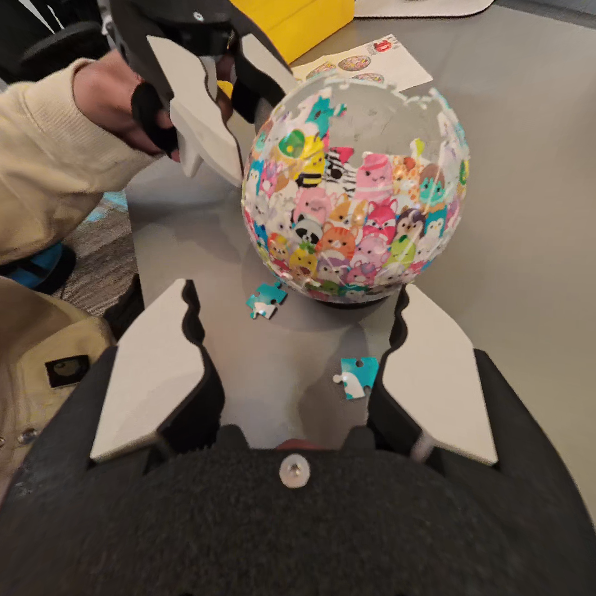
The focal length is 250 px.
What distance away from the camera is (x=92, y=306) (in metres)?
1.197

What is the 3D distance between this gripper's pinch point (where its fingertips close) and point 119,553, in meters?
0.119

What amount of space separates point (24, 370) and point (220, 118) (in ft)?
0.950

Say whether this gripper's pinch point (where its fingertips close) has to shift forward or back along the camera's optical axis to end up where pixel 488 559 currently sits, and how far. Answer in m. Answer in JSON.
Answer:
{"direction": "back", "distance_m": 0.104}

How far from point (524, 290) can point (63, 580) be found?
9.77 inches

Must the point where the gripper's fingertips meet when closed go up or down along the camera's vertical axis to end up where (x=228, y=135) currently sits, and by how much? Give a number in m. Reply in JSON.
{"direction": "up", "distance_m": 0.088}

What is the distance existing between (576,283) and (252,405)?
0.804 ft

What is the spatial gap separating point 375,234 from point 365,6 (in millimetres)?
575

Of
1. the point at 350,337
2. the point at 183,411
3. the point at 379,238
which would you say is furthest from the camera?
the point at 350,337

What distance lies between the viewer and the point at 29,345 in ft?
0.835

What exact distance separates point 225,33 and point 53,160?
193 millimetres

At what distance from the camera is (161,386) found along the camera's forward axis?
6.9 centimetres

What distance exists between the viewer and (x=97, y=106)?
0.196 metres

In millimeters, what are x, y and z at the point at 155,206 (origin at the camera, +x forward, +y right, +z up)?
(321, -183, 117)

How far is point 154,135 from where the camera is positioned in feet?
0.577

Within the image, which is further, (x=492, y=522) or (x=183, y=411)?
(x=183, y=411)

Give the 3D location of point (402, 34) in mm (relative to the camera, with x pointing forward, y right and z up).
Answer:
(371, 155, 391)

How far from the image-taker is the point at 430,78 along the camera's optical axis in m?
0.311

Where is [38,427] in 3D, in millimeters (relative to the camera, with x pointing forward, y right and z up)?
(205, -213, -107)

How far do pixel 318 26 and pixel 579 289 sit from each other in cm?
50.2

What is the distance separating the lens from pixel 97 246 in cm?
140.3

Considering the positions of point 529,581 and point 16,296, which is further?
point 16,296

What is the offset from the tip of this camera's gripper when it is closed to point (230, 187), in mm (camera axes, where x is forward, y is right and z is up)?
(161, -82, 124)

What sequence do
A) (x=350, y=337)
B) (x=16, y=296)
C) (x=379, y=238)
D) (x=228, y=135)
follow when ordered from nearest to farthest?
(x=379, y=238), (x=228, y=135), (x=350, y=337), (x=16, y=296)

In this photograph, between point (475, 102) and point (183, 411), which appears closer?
point (183, 411)

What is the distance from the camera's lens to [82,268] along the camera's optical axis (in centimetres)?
134.5

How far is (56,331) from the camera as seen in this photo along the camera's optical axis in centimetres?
27.7
